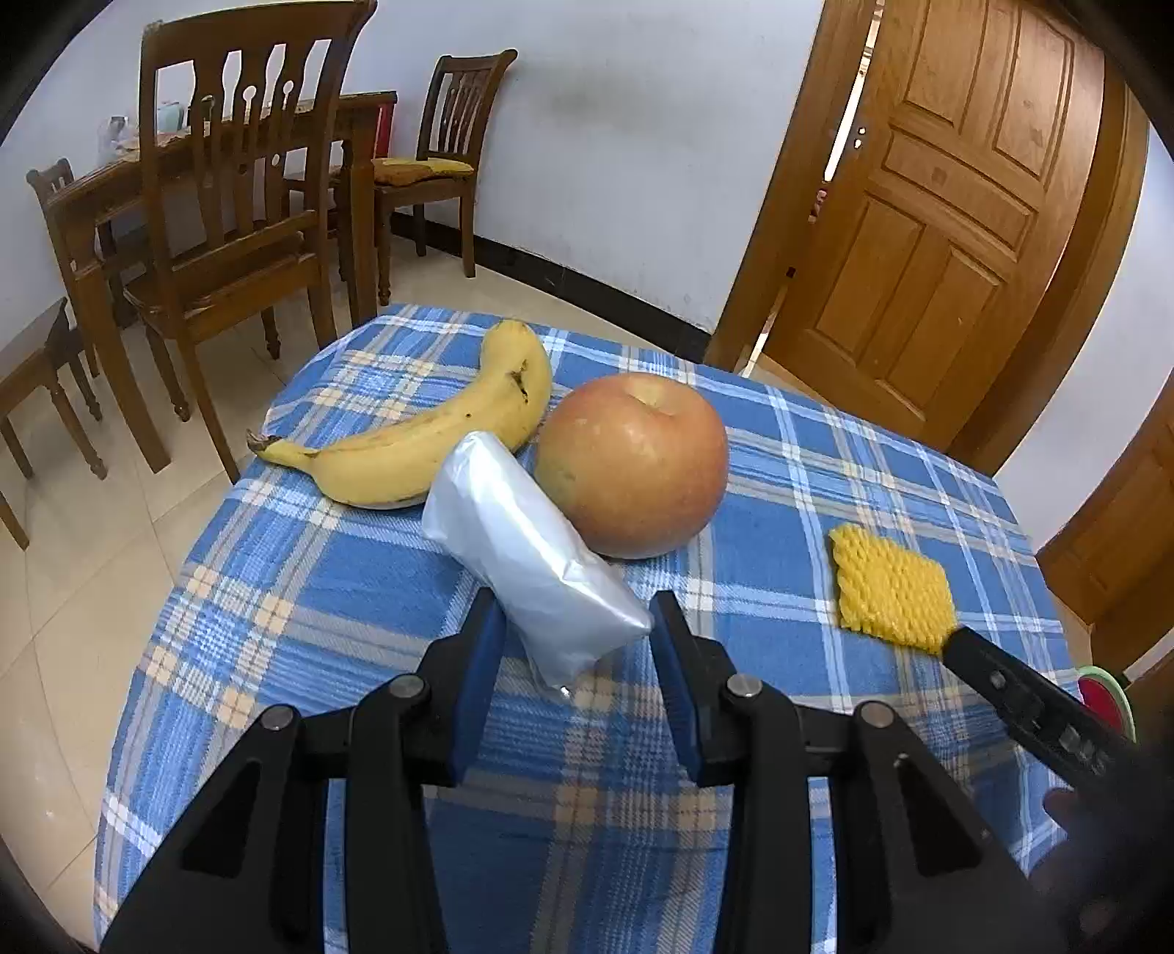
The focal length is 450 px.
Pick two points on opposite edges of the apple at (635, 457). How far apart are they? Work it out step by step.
True span ≈ 6.3 cm
Edges: (579, 387), (696, 533)
Apparent span = √((696 − 579)² + (533 − 387)²) = 187 px
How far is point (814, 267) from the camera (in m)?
1.276
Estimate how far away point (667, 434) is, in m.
0.139
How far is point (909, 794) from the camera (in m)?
0.046
